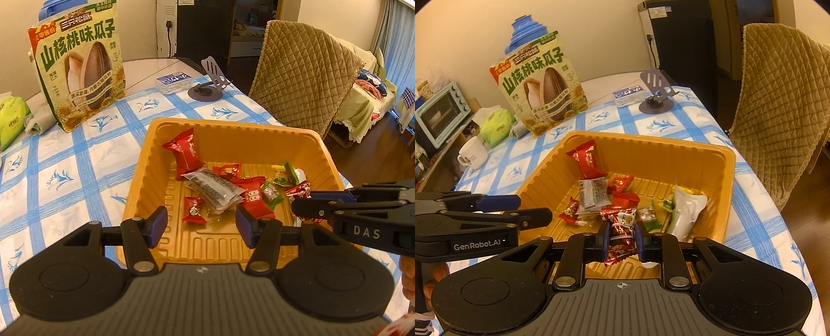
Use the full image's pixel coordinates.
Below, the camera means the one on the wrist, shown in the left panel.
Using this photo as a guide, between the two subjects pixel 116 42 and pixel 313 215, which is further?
pixel 116 42

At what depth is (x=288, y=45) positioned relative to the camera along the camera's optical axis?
25.07 inches

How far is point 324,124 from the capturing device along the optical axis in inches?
26.40

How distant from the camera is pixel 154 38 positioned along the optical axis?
0.93 meters

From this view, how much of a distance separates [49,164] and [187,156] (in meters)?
0.27

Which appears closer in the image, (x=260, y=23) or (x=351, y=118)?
(x=351, y=118)

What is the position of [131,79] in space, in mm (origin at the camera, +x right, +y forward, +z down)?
(-225, 513, -263)

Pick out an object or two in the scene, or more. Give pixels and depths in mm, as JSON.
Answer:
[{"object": "small red candy", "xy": [193, 209], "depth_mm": 243}]

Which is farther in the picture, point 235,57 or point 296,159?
point 235,57

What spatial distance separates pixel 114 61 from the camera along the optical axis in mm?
356

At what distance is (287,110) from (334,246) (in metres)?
0.83

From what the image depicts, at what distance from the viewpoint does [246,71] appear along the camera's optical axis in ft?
8.51

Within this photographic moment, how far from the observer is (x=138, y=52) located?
3.096 ft

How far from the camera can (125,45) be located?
870mm

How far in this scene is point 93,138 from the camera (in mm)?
340

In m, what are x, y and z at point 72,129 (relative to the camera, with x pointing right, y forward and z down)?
(-0.295, 0.352, -0.082)

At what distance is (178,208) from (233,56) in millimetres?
3218

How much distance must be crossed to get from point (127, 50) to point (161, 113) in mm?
811
